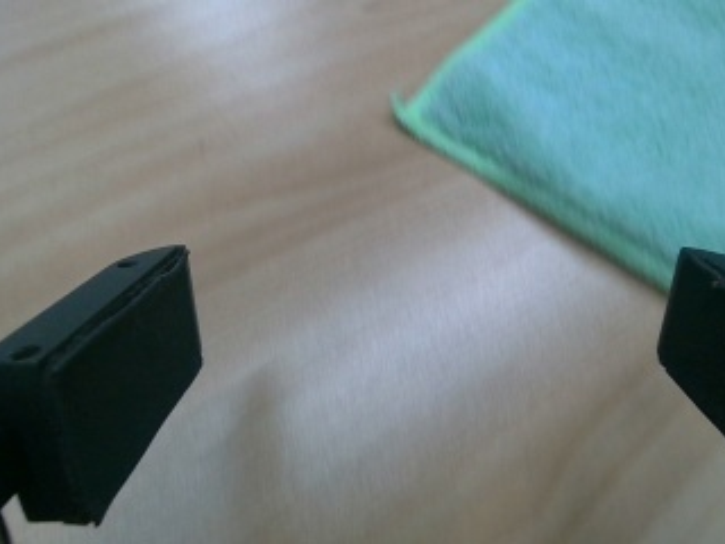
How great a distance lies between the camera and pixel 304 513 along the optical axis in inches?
4.31

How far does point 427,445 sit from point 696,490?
63 millimetres

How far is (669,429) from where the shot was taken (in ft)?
0.372

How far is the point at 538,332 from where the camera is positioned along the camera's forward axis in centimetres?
12.6

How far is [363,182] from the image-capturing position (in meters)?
0.150

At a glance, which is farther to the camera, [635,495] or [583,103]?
[583,103]

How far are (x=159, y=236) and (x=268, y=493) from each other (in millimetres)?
77

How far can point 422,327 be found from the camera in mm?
128

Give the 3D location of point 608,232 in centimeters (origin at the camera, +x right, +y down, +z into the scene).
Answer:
(7.2, -1.2, 13.9)

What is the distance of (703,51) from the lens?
0.171 metres

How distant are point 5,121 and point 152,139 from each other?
0.162ft

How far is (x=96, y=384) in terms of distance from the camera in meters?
0.065

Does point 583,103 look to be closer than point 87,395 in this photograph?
No

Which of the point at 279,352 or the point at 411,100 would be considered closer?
the point at 279,352

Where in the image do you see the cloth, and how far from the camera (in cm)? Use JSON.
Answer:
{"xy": [692, 125], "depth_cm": 15.6}

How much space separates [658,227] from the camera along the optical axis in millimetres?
139

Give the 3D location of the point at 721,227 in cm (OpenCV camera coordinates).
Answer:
(10.7, -1.3, 13.8)

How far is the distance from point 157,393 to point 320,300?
0.059 metres
